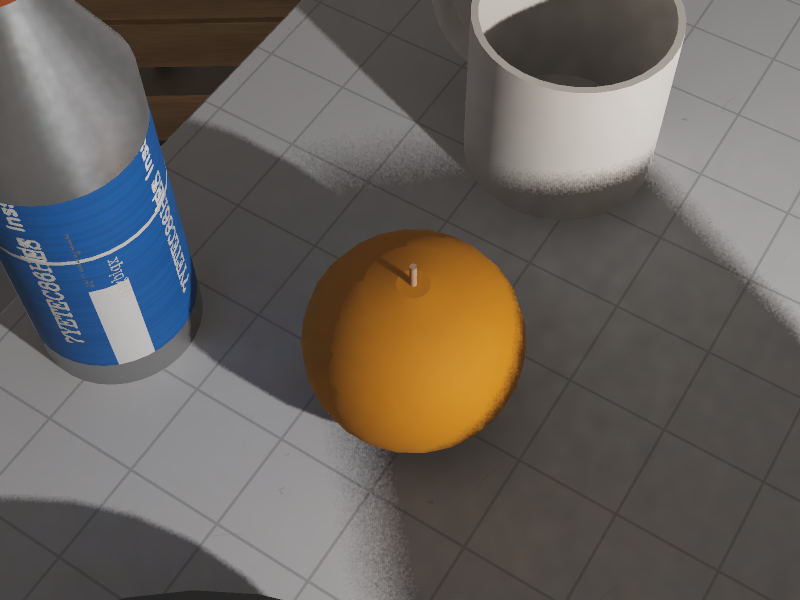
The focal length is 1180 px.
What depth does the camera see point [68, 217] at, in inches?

14.7 in

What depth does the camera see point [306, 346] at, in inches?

16.3 in

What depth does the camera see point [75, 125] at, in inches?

13.8 in

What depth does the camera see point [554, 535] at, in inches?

16.8 in

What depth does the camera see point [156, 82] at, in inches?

66.4 in

